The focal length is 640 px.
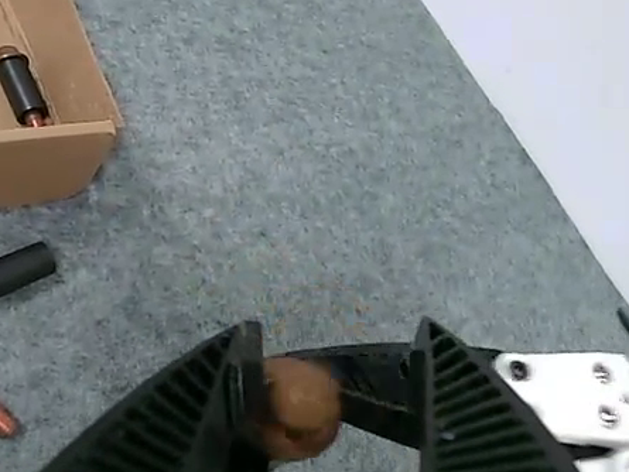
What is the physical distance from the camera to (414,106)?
625 mm

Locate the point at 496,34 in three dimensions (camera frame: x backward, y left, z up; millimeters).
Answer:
(-680, -190, 210)

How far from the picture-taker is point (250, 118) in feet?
1.655

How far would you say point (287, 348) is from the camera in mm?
398

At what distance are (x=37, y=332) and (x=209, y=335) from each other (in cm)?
9.5

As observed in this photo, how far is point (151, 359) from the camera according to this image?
35.0 cm

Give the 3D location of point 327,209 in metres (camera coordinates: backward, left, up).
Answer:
(-0.487, -0.010, 0.020)

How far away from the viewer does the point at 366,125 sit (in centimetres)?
57.2

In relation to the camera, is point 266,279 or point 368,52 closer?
point 266,279

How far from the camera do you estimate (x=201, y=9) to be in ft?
1.819

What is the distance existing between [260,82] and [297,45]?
7.8 cm

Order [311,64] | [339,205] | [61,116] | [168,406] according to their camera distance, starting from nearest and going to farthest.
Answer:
[168,406] < [61,116] < [339,205] < [311,64]

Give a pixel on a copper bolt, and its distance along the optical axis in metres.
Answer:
[296,402], 0.135 metres

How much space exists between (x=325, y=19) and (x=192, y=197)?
0.297m

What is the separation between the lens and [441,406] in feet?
0.333

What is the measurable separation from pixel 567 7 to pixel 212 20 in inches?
13.40

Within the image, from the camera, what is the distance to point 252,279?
0.416 metres

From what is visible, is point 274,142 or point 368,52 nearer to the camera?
point 274,142
